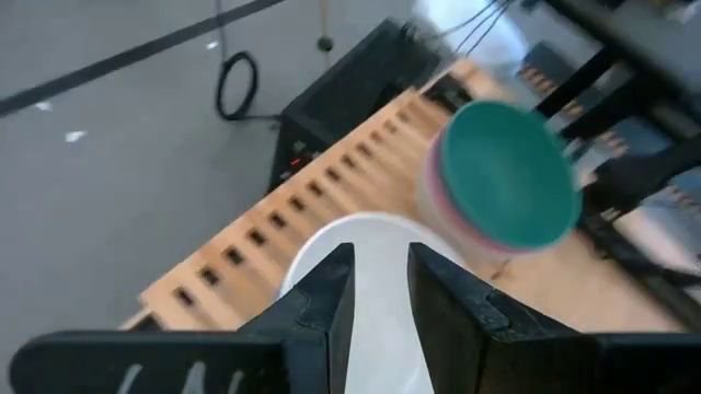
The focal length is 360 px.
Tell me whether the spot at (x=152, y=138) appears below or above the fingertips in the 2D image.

In the 2D image, the spot at (x=152, y=138) is above the fingertips.

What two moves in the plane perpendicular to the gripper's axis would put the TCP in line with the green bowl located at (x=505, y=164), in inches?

The gripper should go 5.7 inches right and 1.4 inches down.

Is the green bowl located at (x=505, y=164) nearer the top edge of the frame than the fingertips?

Yes.

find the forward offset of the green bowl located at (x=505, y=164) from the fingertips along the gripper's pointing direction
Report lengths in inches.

Roughly 10.2 inches ahead of the tips.

